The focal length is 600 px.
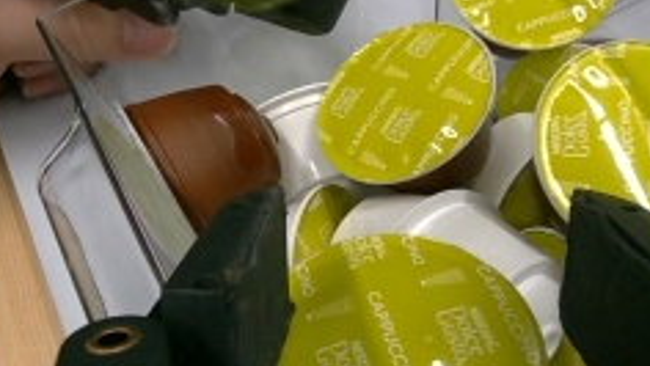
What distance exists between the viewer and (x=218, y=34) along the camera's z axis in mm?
178

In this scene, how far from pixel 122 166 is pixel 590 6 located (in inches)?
5.54

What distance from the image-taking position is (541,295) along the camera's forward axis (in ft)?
0.43

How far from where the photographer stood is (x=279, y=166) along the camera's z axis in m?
0.17

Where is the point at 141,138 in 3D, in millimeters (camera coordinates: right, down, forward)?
(-44, -11, 151)

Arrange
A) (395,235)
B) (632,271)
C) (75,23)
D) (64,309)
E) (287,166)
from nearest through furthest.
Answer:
(632,271), (395,235), (75,23), (287,166), (64,309)

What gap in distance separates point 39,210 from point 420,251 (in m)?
0.20

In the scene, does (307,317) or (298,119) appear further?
(298,119)

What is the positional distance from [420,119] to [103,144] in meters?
0.08

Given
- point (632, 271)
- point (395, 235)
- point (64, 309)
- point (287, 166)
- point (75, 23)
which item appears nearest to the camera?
point (632, 271)

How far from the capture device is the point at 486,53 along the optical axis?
0.521ft

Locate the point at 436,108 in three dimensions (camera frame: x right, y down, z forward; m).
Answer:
(0.030, -0.019, 0.157)

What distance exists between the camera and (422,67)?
0.17m

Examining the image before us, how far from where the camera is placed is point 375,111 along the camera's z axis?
0.547ft

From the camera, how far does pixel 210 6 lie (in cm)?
17.0

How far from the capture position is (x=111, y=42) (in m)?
0.16

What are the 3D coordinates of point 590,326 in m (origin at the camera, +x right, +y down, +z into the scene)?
(0.040, 0.021, 0.086)

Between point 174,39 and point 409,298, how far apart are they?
4.06 inches

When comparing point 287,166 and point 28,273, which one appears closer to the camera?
point 287,166

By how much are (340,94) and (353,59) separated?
1.3cm

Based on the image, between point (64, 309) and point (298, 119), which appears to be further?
point (64, 309)

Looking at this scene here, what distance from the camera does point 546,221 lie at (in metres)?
0.15
